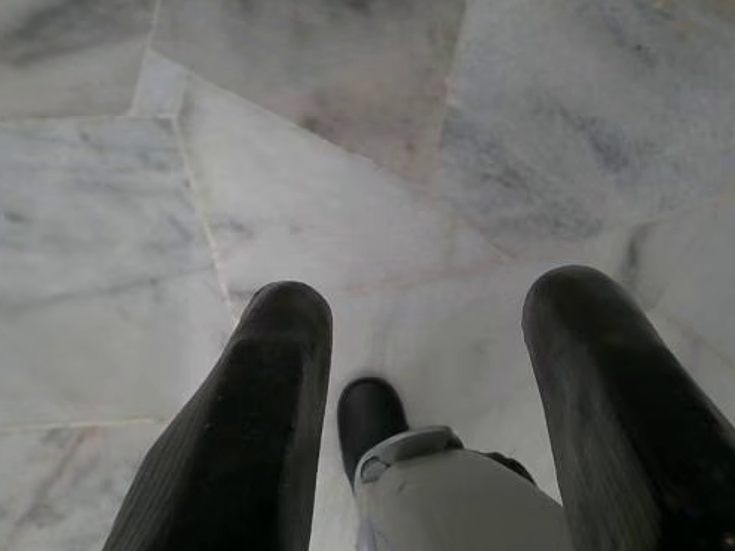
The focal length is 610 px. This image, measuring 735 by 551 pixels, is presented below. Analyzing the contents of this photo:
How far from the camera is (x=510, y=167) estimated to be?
63.3cm

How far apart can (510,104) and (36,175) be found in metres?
0.498

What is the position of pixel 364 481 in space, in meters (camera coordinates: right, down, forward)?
(-0.001, 0.121, 0.348)

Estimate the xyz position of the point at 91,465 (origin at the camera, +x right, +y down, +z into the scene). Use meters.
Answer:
(-0.282, 0.195, 0.619)

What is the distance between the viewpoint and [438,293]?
0.627 metres

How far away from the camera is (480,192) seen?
2.071 ft

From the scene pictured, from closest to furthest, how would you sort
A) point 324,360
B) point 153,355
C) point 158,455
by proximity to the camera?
point 158,455
point 324,360
point 153,355

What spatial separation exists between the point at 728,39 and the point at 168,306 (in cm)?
67.0

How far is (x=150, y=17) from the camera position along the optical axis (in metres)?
0.630

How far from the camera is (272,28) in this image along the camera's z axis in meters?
0.631

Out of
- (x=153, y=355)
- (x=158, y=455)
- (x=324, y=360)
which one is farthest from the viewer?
(x=153, y=355)

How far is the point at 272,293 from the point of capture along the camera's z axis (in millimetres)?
105

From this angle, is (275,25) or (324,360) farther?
(275,25)

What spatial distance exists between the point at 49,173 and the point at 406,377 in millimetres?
424

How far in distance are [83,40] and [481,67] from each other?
1.357 ft

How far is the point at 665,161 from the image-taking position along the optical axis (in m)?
0.638

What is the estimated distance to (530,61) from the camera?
2.091 ft

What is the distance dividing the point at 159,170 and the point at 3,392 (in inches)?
10.92

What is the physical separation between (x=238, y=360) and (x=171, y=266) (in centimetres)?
57.8

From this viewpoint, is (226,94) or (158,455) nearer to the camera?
(158,455)

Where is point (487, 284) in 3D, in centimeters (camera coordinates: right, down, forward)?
(12.7, 1.0, 62.8)

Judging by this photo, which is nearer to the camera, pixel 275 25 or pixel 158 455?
pixel 158 455

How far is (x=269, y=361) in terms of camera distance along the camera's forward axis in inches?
2.99
